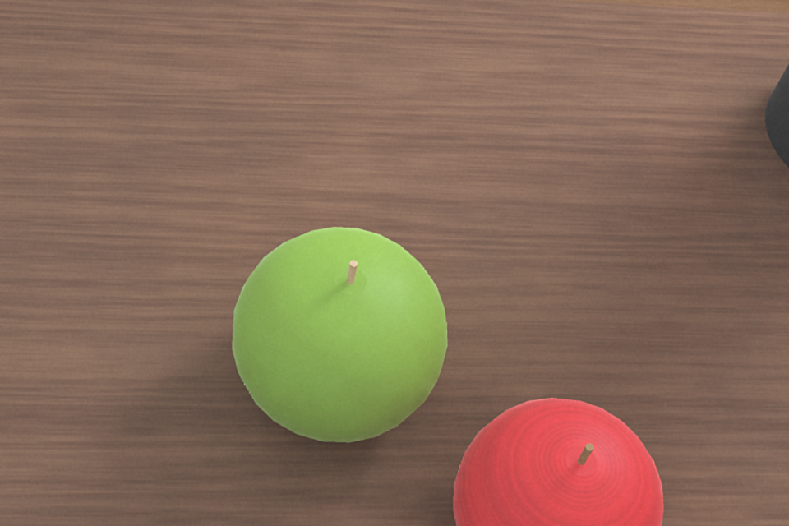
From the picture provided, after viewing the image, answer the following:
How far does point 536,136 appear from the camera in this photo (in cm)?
55.5

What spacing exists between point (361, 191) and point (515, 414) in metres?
0.141

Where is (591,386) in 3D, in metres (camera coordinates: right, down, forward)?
(0.074, 0.046, 0.490)

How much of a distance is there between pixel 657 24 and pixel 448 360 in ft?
0.692

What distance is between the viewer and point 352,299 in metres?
0.417

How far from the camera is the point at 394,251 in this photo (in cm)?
43.7

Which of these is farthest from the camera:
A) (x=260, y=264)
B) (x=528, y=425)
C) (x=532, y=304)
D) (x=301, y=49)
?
(x=301, y=49)

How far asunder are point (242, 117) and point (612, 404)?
19.0 cm

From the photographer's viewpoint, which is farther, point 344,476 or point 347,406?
point 344,476

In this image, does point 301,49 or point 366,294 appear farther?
point 301,49

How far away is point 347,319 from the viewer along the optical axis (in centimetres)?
41.5

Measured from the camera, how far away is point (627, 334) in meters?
0.505

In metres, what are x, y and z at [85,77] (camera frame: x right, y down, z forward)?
(-0.128, -0.076, 0.540)

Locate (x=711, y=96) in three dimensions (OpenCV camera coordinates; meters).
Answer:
(0.141, -0.074, 0.581)

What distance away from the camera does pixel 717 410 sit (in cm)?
49.2

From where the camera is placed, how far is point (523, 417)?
417 mm

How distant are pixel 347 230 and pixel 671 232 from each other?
0.160m

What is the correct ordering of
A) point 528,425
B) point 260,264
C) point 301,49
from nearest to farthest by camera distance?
point 528,425, point 260,264, point 301,49

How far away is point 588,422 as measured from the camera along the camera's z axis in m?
0.412

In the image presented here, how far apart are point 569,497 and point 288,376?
0.315 feet

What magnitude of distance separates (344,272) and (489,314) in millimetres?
97

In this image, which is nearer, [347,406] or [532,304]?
[347,406]

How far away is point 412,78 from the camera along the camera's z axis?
0.564 metres
